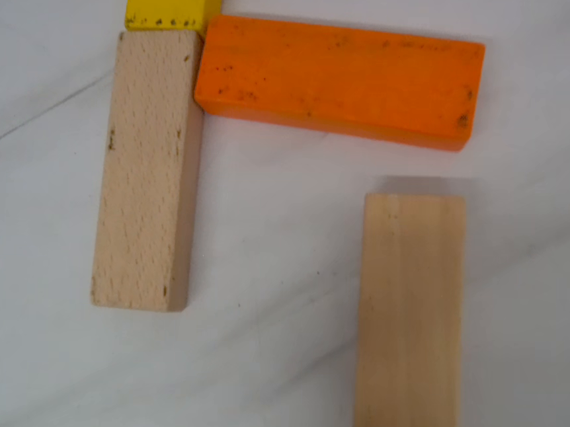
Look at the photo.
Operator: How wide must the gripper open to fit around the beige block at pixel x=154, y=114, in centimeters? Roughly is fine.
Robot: ~3 cm.
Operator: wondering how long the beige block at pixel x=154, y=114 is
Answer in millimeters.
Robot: ~88 mm.
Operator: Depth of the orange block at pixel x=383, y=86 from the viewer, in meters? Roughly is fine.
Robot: ~0.14 m.
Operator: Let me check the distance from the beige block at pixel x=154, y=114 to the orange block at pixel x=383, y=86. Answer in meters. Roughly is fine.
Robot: ~0.08 m.
